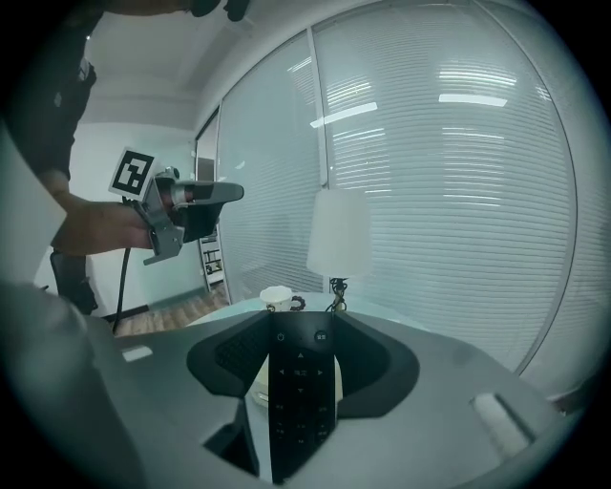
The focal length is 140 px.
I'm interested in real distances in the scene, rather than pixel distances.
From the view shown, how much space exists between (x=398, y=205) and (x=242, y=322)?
0.524 meters

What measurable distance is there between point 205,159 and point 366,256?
8.243 feet

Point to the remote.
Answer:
[301, 393]

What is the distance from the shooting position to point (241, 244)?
1015 mm

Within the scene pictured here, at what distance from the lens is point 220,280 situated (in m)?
2.220

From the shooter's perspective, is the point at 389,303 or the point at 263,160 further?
the point at 263,160

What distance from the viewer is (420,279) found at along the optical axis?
41.2 cm

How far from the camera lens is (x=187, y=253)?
167.8cm

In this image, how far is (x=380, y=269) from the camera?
19.44 inches

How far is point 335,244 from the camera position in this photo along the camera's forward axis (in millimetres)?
270

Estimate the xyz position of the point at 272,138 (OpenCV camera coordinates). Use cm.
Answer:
(-17.7, -57.4, 68.4)

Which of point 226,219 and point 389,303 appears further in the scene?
point 226,219

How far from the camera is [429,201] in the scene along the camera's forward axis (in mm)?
365

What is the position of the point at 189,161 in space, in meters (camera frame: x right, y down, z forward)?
(-1.586, -1.107, 1.518)

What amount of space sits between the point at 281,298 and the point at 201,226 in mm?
309

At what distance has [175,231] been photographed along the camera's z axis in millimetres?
166

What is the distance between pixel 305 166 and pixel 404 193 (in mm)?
423

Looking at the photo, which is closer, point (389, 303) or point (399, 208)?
point (399, 208)
